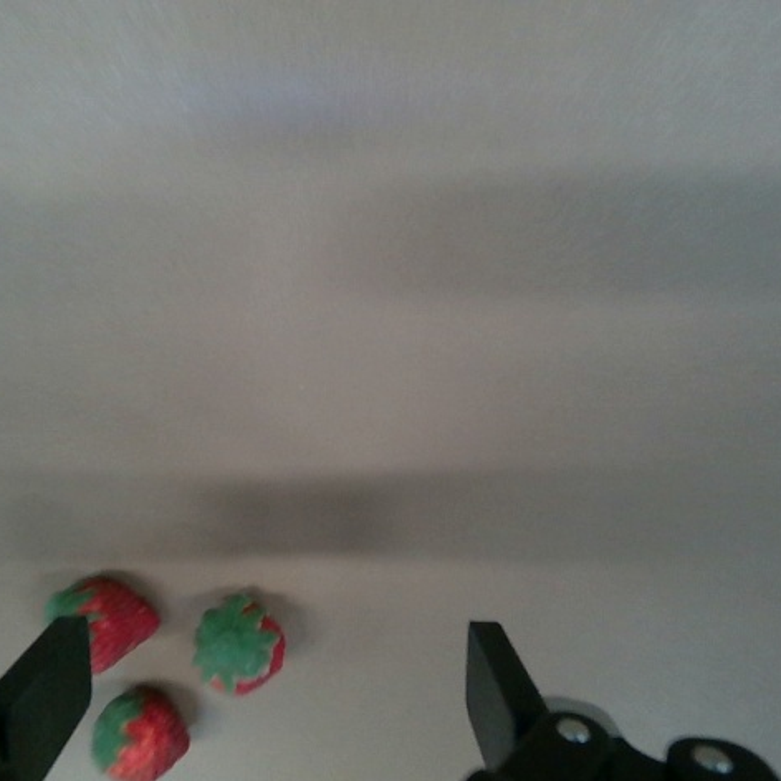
(1) how far till the fingertips are even with the strawberry at 121,619
[centimetres]
Solution: Roughly 5 cm.
(2) State whether the strawberry at 121,619 appears left or right of the gripper.
Solution: Left for the strawberry at 121,619.
